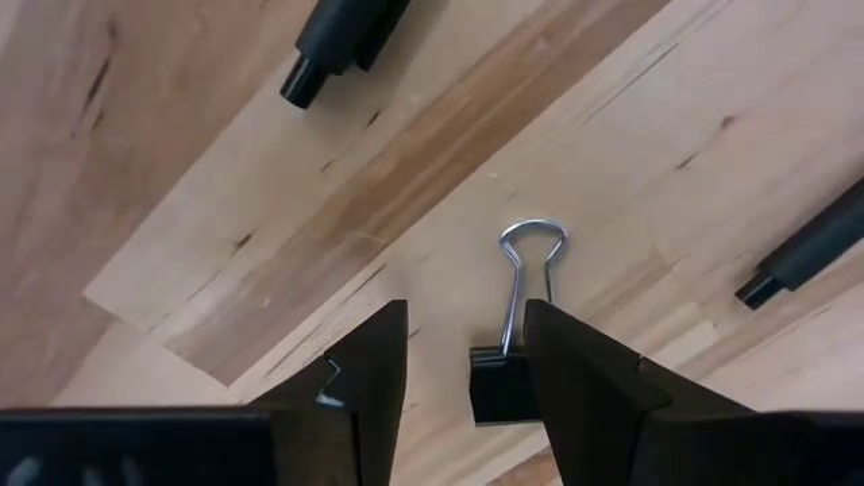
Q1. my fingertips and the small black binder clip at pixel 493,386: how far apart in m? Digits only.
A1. 0.021

